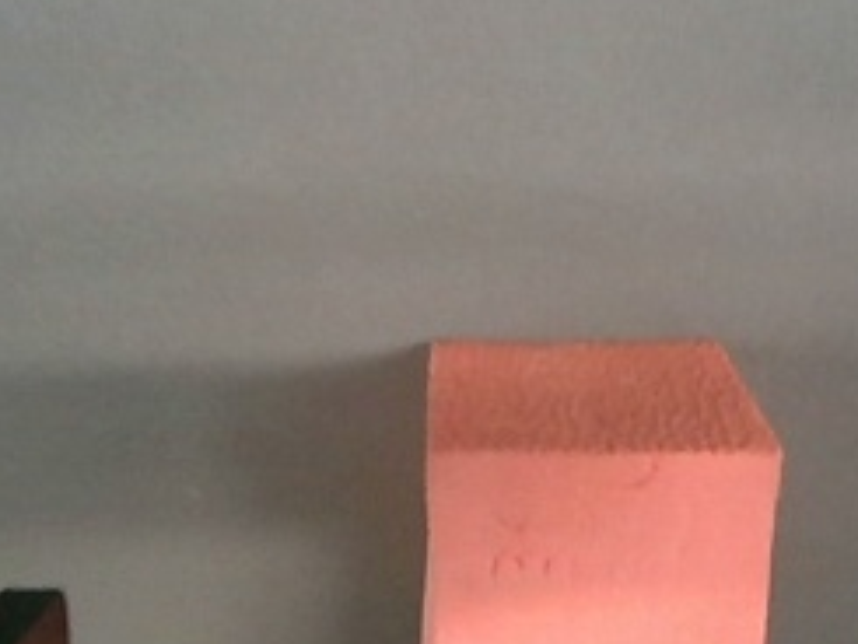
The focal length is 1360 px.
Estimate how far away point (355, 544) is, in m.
0.282
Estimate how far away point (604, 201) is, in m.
0.273
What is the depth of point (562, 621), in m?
0.223
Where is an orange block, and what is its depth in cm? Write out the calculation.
Position in the image: (604, 474)
Edge pixels: (429, 565), (768, 565)
Size in pixels = 768 − 429 = 339 px
Real size ≈ 5.6 cm
Distance from the camera = focal length × real size ÷ size in pixels = 1360 × 5.6 ÷ 339 = 22.5 cm
